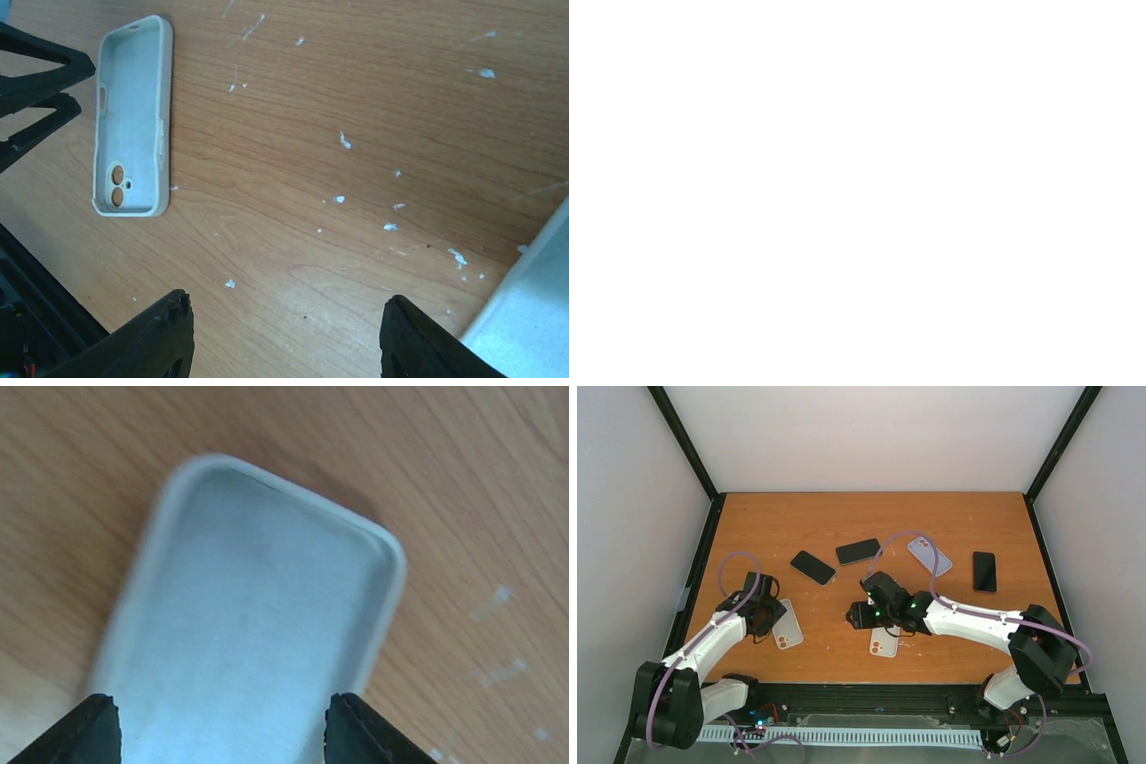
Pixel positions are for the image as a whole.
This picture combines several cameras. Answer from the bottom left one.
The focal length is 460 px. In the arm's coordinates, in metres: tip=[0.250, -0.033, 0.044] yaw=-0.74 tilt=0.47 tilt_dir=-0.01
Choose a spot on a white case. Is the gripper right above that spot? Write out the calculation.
White case: at (256, 624)
Where the gripper would land: (179, 664)
Offset right in the picture ≈ 0.024 m
Offset up in the picture ≈ 0.010 m
Picture right, in the arm's axes = (cos(yaw), sin(yaw)) = (cos(-0.74), sin(-0.74)) = (0.738, -0.674)
Picture up, in the arm's axes = (-sin(yaw), cos(yaw)) = (0.674, 0.738)
Move = offset right * picture right + offset up * picture up = 0.024 * (0.738, -0.674) + 0.010 * (0.674, 0.738) = (0.024, -0.009) m
Target = tip + move = (0.250, -0.033) + (0.024, -0.009) = (0.274, -0.042) m
Distance to move = sqrt(0.024^2 + (-0.009)^2) = 0.026 m
Lined up (within 0.02 m)? 0.026 >= 0.02, so no
